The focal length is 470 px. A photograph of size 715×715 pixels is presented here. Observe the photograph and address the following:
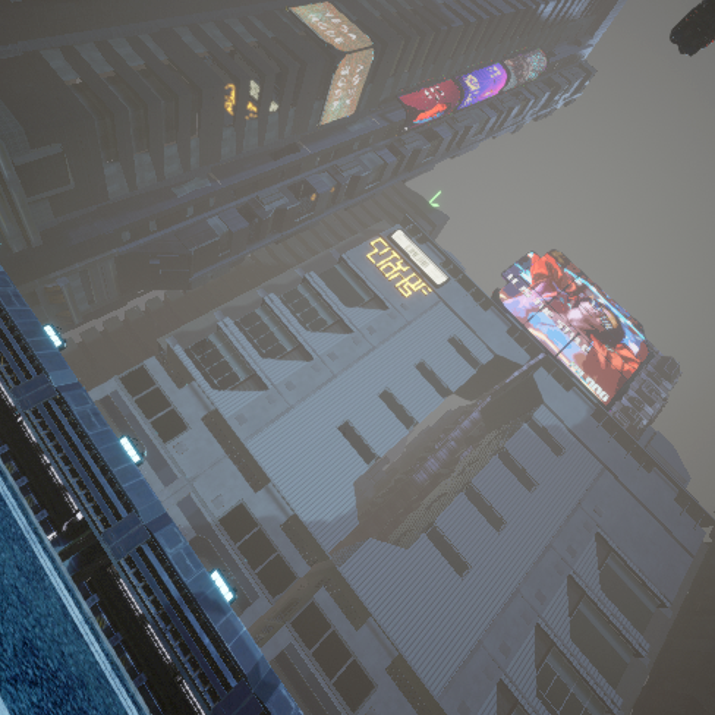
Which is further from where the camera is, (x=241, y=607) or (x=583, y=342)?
(x=583, y=342)

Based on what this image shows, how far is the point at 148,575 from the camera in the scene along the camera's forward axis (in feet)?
47.5

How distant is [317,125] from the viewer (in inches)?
2102

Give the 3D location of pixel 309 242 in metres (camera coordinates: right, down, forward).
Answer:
(-7.98, -18.93, 75.22)

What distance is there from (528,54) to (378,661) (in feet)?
292

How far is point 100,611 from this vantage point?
557 inches

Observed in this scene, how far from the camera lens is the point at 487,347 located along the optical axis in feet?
189

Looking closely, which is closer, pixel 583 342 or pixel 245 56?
pixel 245 56

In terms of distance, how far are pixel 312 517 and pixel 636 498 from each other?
36115 millimetres

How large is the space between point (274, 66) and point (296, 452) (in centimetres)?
3724

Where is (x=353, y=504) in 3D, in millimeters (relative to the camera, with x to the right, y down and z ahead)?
(-514, 13383, 43888)

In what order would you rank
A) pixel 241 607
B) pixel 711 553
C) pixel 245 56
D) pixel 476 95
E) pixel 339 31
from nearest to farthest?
pixel 241 607, pixel 245 56, pixel 339 31, pixel 711 553, pixel 476 95

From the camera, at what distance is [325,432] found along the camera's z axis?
46112 mm

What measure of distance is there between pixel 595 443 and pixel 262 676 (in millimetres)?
50601

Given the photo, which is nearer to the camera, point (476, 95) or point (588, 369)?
point (588, 369)

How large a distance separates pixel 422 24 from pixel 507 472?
5249cm

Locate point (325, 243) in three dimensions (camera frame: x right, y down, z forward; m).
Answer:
(-5.46, -19.06, 76.92)

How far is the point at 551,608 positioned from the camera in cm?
4551

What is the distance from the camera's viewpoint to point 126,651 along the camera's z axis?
13993mm

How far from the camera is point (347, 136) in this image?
55.5 meters

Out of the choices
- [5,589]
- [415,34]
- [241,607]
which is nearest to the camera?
[5,589]

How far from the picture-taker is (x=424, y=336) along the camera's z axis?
5535cm

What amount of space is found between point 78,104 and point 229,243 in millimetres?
18869
